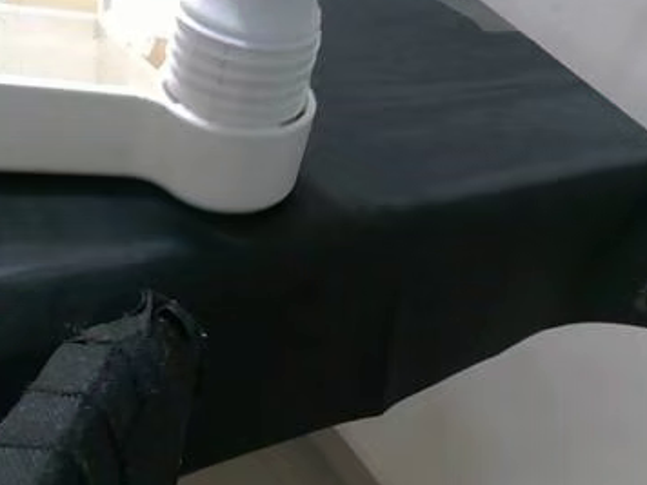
1. Find the depth of the socket at pixel column 240, row 146. Report lengths in m. Use a full sentence.
The camera is separated from the socket at pixel column 240, row 146 by 0.259 m.
2. Distance of the point at column 120, row 218 from the lens? Report lengths in m. Use a full sentence.
The range from the camera to the point at column 120, row 218 is 0.266 m.
3. How far is the point at column 22, row 260 from me, looking through this camera? Report lengths in m. Use a full sentence.
In camera coordinates, the point at column 22, row 260 has a depth of 0.243 m.
4. i need the depth for the point at column 418, row 77
Report lengths in m. Use a full sentence.
The distance between the lens and the point at column 418, row 77 is 0.431 m.
5. Please determine how far apart the point at column 182, row 180 and the socket at pixel column 240, row 146 are. Report lengths in m. Use a full sentence.
In the real scene, the point at column 182, row 180 and the socket at pixel column 240, row 146 are separated by 0.027 m, point to point.
6. How far away from the viewer does the point at column 182, row 180 sit? Report lengths in m. Use a full sentence.
In this image, the depth of the point at column 182, row 180 is roughly 0.270 m.
7. What's the z-distance of the point at column 646, row 13 from the camera? Report lengths in m. Use a full sentence.
The photo places the point at column 646, row 13 at a depth of 0.531 m.
8. Relative to the camera, is the point at column 440, row 111 farther off than the point at column 295, row 138? Yes or no?
Yes
